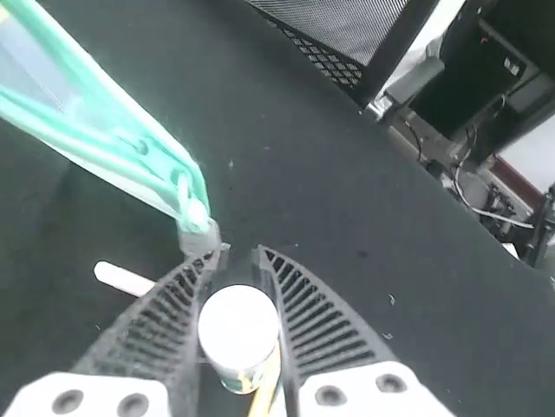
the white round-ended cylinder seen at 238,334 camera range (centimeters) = 10.1
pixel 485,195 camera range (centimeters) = 143.7
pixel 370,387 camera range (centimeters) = 7.6
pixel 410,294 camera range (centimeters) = 36.9
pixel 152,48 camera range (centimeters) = 42.7
